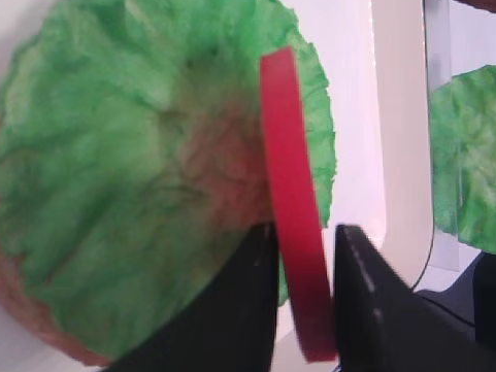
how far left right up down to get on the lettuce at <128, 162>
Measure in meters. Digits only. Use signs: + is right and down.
[-0.047, -0.013]

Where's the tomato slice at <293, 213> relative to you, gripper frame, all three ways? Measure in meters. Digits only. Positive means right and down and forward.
[-0.003, -0.016, -0.013]

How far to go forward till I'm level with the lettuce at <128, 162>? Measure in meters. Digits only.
0.020

